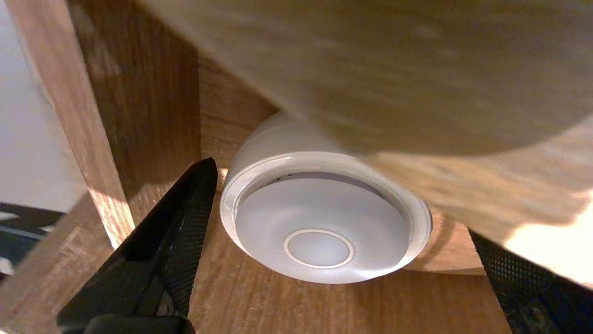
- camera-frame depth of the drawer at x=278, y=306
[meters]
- 0.174 meters, roughly.
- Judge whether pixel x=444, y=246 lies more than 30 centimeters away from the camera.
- No
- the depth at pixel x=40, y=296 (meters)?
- It's roughly 0.104 meters from the lens.
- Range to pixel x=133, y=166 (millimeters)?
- I'd estimate 106 millimeters.
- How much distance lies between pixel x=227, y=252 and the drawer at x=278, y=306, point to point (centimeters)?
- Around 4.3 centimeters.
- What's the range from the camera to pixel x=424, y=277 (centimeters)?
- 21.4 centimeters or so.
